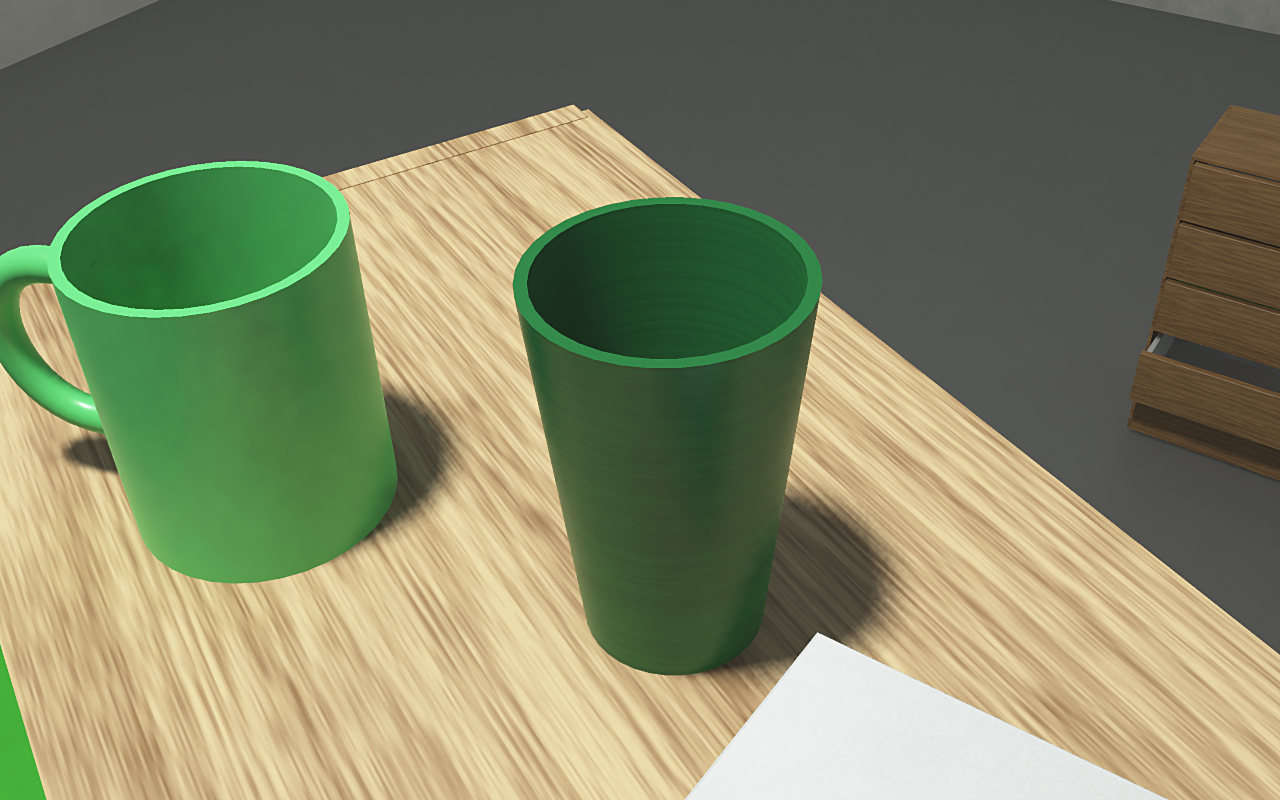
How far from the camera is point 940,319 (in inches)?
105.23

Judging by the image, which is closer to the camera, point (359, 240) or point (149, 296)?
point (149, 296)

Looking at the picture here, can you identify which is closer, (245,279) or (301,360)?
(301,360)

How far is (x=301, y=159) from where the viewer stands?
3.26m

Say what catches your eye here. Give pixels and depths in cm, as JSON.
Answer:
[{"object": "cup", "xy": [670, 429], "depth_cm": 27.9}]

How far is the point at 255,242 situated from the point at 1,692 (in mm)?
882

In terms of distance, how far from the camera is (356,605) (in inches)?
14.14

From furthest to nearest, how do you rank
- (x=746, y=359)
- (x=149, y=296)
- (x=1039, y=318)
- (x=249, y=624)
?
(x=1039, y=318), (x=149, y=296), (x=249, y=624), (x=746, y=359)

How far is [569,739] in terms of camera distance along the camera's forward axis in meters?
0.32

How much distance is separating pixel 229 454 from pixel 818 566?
0.499 ft

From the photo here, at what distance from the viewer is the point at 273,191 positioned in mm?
371

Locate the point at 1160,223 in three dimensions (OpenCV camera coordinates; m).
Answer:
(1.092, -0.370, 2.919)

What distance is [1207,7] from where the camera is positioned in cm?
369.2

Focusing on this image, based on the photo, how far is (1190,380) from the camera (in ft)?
7.23

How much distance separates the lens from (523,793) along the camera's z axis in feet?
1.02

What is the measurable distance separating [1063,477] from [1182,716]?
6.786 feet

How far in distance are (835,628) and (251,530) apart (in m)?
0.15

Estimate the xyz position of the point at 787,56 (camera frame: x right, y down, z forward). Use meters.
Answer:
(0.383, -0.892, 3.614)
